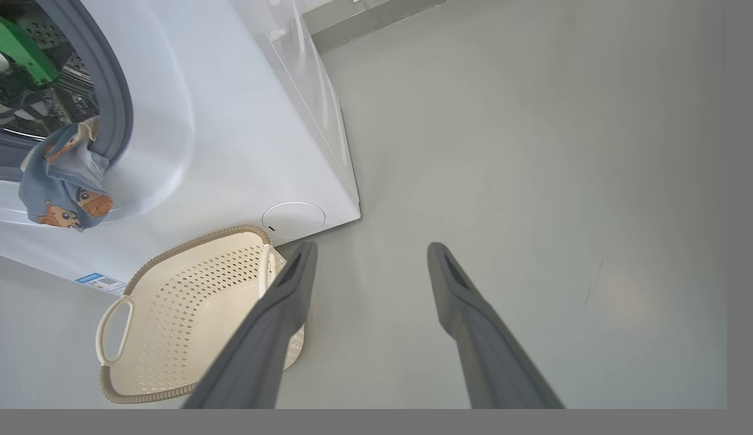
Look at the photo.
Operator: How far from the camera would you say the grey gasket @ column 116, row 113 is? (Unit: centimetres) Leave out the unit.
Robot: 30.4
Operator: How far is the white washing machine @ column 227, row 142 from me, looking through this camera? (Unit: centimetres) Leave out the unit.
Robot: 34.1
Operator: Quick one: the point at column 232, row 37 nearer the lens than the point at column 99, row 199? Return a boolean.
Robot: true
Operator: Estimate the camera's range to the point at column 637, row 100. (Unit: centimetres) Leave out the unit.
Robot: 47.8
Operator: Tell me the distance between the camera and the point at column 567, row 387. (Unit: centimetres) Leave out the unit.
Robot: 30.9
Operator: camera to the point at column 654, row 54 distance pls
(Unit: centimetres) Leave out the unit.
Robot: 52.1
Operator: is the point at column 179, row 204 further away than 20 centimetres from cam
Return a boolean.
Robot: true
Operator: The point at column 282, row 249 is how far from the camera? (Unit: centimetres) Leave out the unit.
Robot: 56.0
